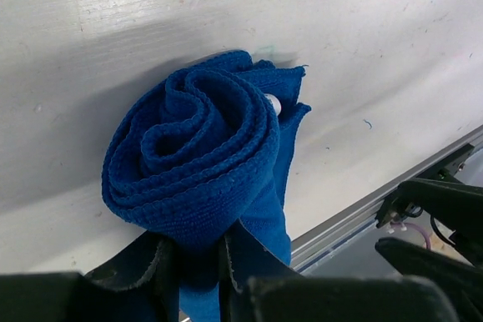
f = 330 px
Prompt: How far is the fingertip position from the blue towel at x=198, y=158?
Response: ~6cm

